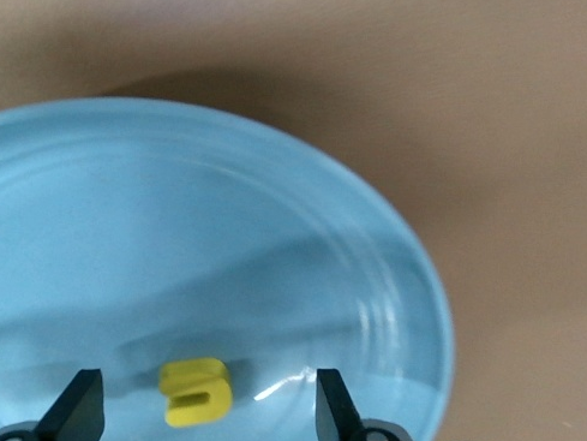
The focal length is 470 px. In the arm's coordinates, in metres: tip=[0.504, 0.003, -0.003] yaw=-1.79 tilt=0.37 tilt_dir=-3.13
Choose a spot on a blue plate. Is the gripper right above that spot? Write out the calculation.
Blue plate: pixel (33, 230)
Going straight down, the gripper lands at: (209, 387)
Gap right in the picture ≈ -0.048 m
Gap up in the picture ≈ 0.064 m
Picture right, in the arm's axes = (cos(yaw), sin(yaw)) = (cos(-1.79), sin(-1.79)) = (-0.217, -0.976)
Picture up, in the arm's axes = (-sin(yaw), cos(yaw)) = (0.976, -0.217)
Move = gap right × picture right + gap up × picture up = -0.048 × (-0.217, -0.976) + 0.064 × (0.976, -0.217) = (0.073, 0.033) m
New position = tip + move = (0.504, 0.003) + (0.073, 0.033) = (0.577, 0.036) m
Distance to move = √(0.073² + 0.033²) = 0.080 m
Lined up (within 0.02 m)? 0.080 ≥ 0.02, so no
